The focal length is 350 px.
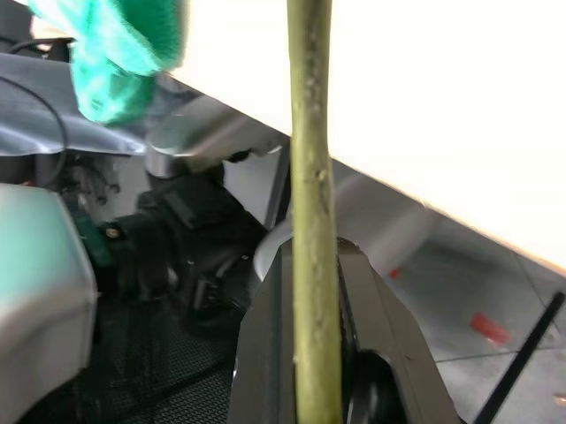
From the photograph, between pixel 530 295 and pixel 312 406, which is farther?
pixel 530 295

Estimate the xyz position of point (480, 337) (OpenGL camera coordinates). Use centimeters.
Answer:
(49.0, -30.5, -83.7)

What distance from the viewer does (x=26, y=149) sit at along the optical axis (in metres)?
0.710

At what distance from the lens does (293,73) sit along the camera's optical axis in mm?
59

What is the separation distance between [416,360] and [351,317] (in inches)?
0.51

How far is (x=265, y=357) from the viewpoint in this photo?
0.200 feet

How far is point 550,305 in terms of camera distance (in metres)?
0.697

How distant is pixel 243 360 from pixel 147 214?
0.272 metres

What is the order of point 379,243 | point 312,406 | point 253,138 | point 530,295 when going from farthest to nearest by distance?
point 530,295 → point 253,138 → point 379,243 → point 312,406

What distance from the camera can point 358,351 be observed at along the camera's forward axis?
0.060 metres

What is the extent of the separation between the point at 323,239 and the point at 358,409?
0.112 feet

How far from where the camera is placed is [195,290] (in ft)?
0.971

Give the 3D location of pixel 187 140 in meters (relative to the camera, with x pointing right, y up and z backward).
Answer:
(-0.106, 0.084, -0.411)

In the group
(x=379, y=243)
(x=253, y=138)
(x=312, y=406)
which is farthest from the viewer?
(x=253, y=138)

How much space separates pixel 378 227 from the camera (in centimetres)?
30.2

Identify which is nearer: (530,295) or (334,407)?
(334,407)

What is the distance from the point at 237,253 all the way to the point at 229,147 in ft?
0.571

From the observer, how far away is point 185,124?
0.424m

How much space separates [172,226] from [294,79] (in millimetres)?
262

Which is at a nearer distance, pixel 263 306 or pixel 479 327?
pixel 263 306

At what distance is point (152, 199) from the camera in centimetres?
33.2

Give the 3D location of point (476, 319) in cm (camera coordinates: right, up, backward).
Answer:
(47.9, -25.9, -83.6)
